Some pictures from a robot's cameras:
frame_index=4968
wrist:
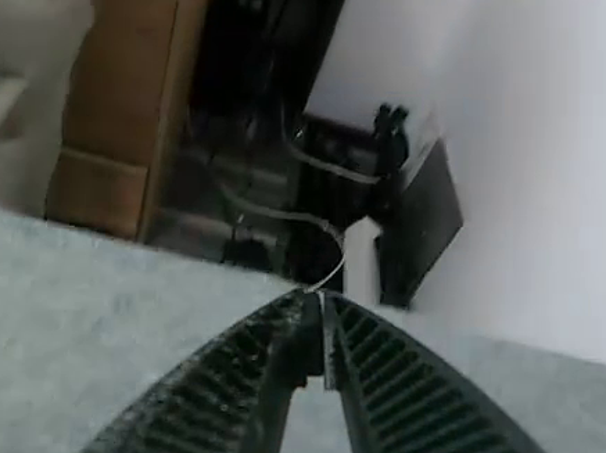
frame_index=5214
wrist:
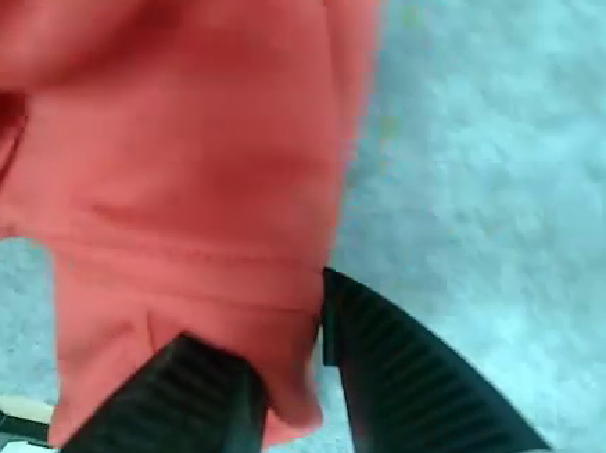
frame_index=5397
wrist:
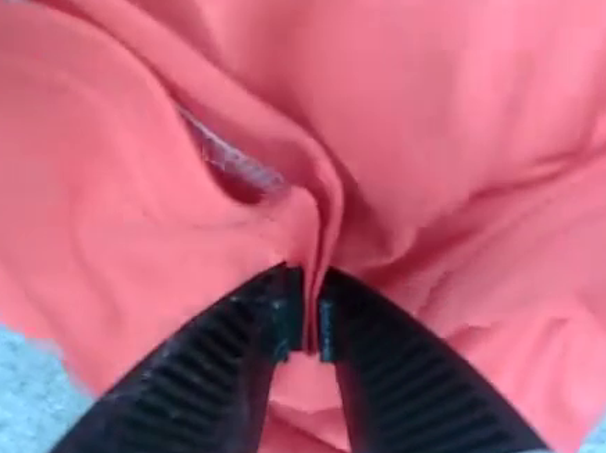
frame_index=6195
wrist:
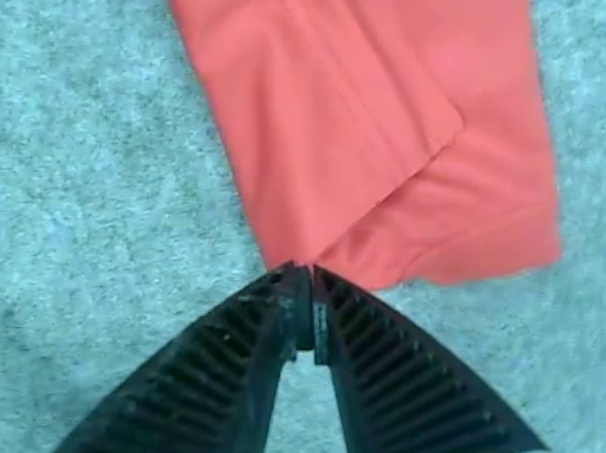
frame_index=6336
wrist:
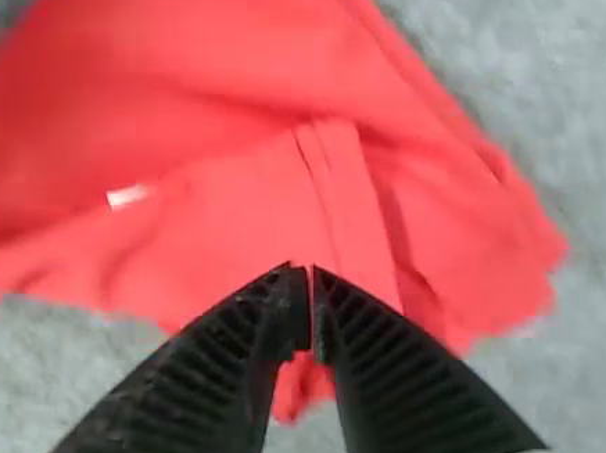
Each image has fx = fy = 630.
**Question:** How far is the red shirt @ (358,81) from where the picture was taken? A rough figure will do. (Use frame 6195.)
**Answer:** Approximately 0.2 m

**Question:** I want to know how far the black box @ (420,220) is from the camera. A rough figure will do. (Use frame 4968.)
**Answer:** Approximately 1.2 m

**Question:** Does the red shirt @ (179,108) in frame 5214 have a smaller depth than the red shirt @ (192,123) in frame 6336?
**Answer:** Yes

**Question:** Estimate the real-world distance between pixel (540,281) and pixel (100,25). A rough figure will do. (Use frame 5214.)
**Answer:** Approximately 0.1 m

